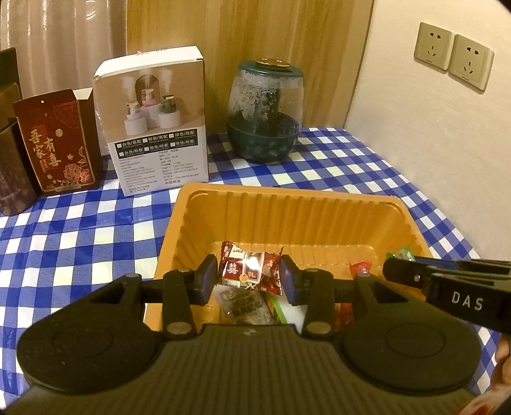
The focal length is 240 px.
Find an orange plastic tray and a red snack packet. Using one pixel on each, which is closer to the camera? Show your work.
Orange plastic tray: at (327, 231), depth: about 27.8 cm
Red snack packet: at (242, 270), depth: about 15.2 cm
Depths: 15.2 < 27.8
Answer: red snack packet
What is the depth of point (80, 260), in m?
0.230
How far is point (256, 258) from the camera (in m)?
0.155
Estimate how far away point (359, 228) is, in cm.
27.8
